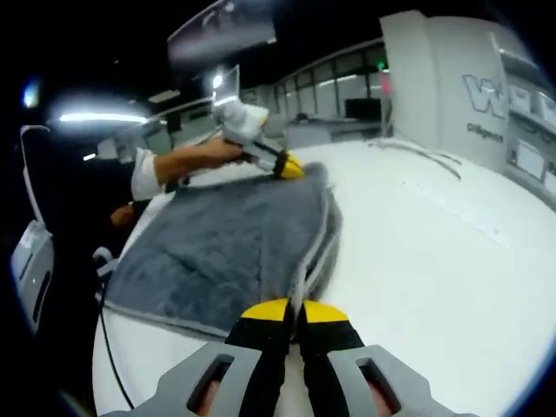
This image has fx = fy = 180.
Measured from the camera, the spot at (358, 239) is 21.0cm away.
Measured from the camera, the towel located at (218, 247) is 20.3cm away.
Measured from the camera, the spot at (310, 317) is 8.7cm away.
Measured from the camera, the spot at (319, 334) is 7.2cm away.
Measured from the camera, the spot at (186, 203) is 33.4cm away.
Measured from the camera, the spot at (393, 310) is 12.3cm away.
